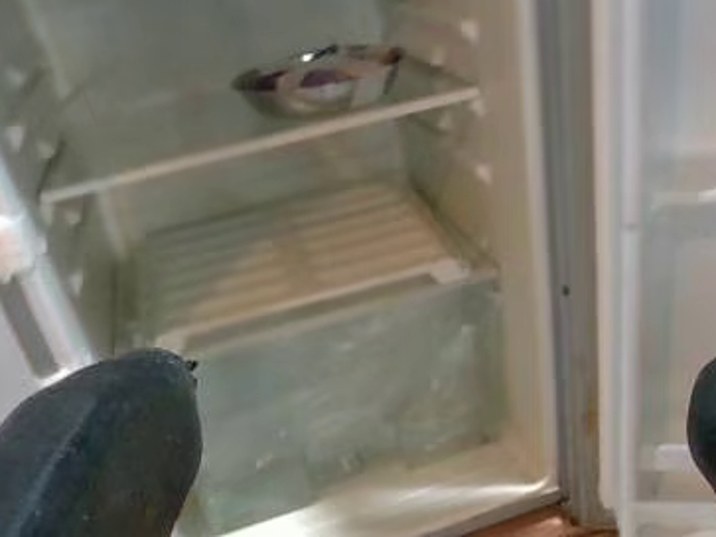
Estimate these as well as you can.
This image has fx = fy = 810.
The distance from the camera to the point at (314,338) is 76.8 cm.
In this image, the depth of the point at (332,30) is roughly 90.3 cm.
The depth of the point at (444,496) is 82.1 cm.
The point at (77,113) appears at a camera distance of 78.3 cm.
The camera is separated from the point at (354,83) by 69.4 cm.
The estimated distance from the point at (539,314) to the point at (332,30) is 39.9 cm.
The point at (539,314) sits 71.5 cm from the camera.
